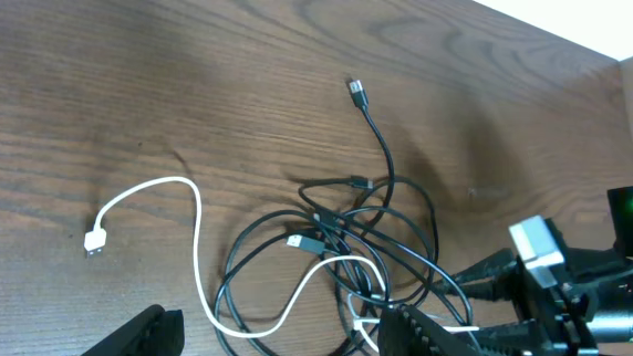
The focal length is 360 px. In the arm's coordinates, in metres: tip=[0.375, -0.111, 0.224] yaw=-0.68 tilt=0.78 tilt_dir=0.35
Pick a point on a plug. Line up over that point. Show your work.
Plug: at (94, 241)
Going straight down, the gripper lands at: (151, 286)
Offset right in the picture: about -0.047 m
Offset up in the picture: about 0.034 m
Picture right, in the arm's axes = (cos(yaw), sin(yaw)) = (cos(-0.68), sin(-0.68)) = (0.778, -0.629)
Picture up, in the arm's axes = (-sin(yaw), cos(yaw)) = (0.629, 0.778)
Move = offset right * picture right + offset up * picture up = -0.047 * (0.778, -0.629) + 0.034 * (0.629, 0.778) = (-0.015, 0.056) m
New position = tip + move = (0.375, -0.111) + (-0.015, 0.056) = (0.360, -0.055) m
Length of the move = sqrt((-0.015)^2 + 0.056^2) = 0.058 m
Lined up to begin with (within 0.02 m)? 0.058 >= 0.02, so no
